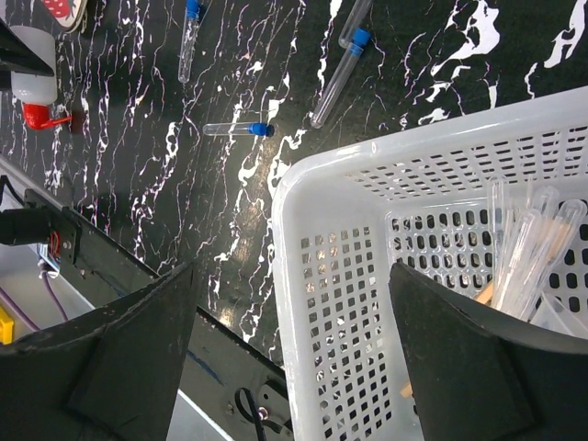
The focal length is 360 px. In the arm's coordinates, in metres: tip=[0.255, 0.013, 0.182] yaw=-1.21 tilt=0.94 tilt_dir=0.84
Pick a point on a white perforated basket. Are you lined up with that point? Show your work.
White perforated basket: at (285, 211)
Where the gripper would land, going straight down: (405, 235)
Error right in the picture ≈ -0.052 m
Error up in the picture ≈ 0.022 m
Picture right, in the arm's axes = (cos(yaw), sin(yaw)) = (cos(-1.21), sin(-1.21)) = (0.353, -0.936)
Picture up, in the arm's axes = (-sin(yaw), cos(yaw)) = (0.936, 0.353)
Move = error right × picture right + error up × picture up = -0.052 × (0.353, -0.936) + 0.022 × (0.936, 0.353) = (0.002, 0.056) m
Goal = tip + move = (0.255, 0.013) + (0.002, 0.056) = (0.257, 0.069) m
Distance to move = √(0.002² + 0.056²) = 0.056 m
Lined up (within 0.02 m)? 0.056 ≥ 0.02, so no
